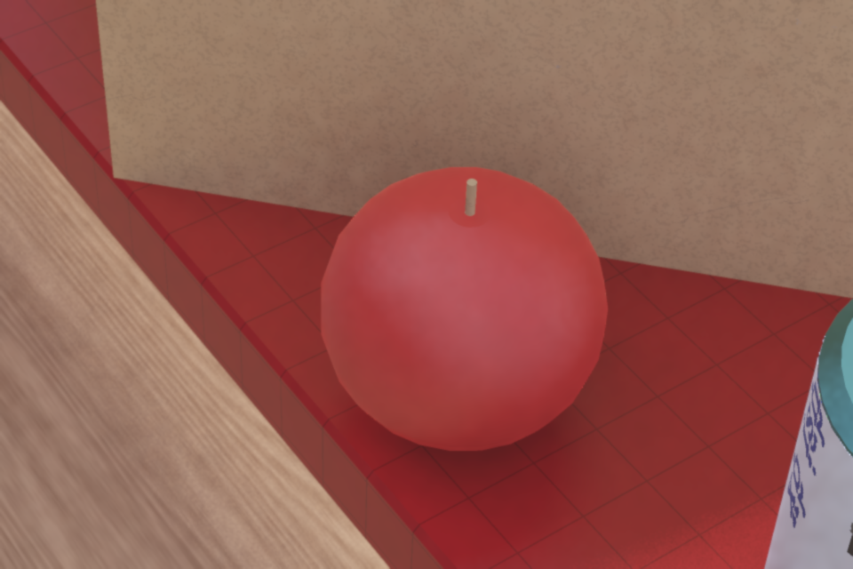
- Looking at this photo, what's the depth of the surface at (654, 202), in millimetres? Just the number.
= 576
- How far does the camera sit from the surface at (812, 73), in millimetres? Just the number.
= 534
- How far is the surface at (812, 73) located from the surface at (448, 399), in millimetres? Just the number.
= 131
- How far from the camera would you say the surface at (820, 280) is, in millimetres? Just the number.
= 585
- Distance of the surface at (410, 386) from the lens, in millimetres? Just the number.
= 503
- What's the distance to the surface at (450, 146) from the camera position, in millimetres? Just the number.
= 577
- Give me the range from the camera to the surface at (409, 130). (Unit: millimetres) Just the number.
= 576
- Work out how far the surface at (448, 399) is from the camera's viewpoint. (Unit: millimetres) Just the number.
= 502
